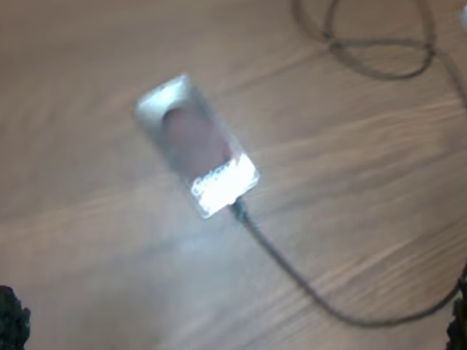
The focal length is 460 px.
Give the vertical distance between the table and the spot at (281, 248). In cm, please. Around 0.0cm
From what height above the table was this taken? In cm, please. Around 53.3cm
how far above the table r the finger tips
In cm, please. Around 43.3cm
